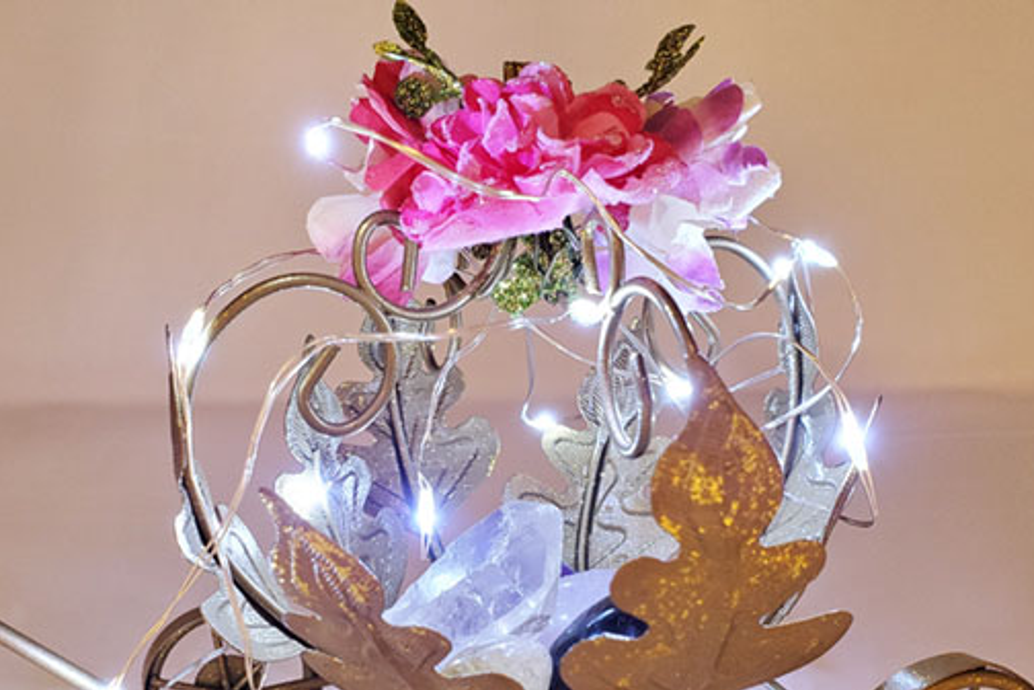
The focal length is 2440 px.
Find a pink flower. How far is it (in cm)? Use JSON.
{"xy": [557, 169], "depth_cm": 41.3}
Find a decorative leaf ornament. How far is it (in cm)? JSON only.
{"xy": [708, 576], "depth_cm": 41.2}
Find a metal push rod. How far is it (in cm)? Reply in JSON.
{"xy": [42, 654], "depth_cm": 45.2}
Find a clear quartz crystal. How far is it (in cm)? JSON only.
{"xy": [495, 600], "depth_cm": 47.2}
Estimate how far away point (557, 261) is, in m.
0.444
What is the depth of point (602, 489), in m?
0.518
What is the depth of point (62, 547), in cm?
62.8
